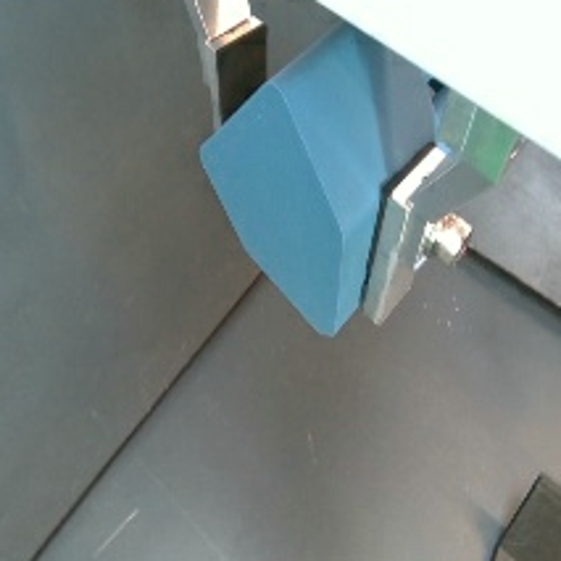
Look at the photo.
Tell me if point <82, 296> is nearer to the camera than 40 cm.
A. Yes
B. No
A

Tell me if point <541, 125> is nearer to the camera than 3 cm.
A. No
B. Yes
A

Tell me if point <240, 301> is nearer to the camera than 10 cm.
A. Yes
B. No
B

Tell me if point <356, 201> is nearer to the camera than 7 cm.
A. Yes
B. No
B

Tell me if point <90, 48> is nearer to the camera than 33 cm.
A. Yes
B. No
A

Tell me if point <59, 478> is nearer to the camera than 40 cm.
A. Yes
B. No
A

